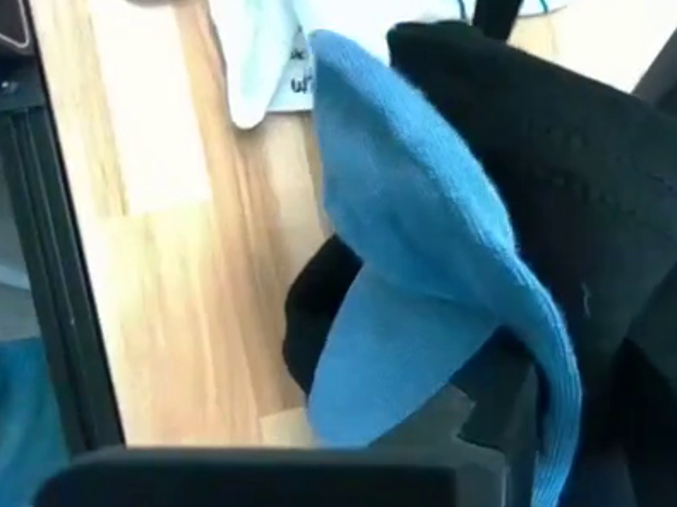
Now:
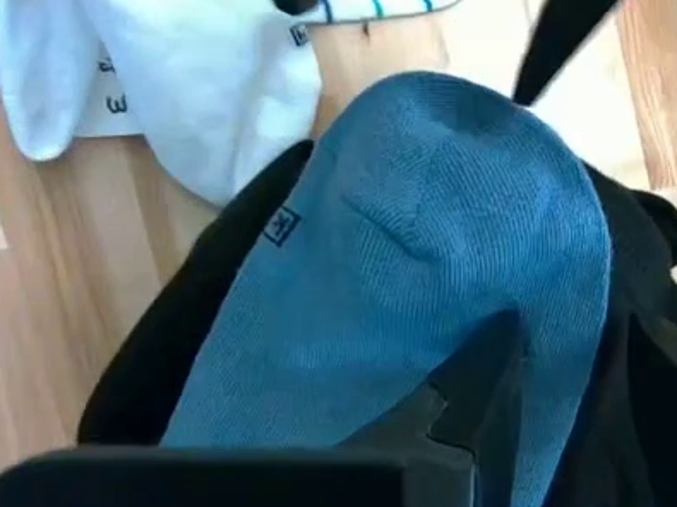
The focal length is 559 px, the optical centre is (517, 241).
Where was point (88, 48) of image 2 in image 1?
[286, 38]
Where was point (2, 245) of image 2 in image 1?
[207, 196]
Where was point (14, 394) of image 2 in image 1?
[211, 319]
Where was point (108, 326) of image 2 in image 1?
[281, 268]
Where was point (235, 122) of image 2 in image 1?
hidden
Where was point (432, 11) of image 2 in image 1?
[547, 12]
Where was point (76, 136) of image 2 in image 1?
[267, 110]
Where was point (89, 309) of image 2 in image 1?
[268, 253]
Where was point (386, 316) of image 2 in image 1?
moved
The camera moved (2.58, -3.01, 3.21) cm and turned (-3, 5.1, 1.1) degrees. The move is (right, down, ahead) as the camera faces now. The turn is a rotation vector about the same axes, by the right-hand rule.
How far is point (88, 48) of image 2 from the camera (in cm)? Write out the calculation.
Same point in image 1: (286, 38)
Lens distortion: too large to triangulate
Depth ≈ 18.5 cm
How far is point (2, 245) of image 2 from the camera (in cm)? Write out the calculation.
Same point in image 1: (207, 196)
Lens distortion: too large to triangulate
Depth ≈ 19.4 cm
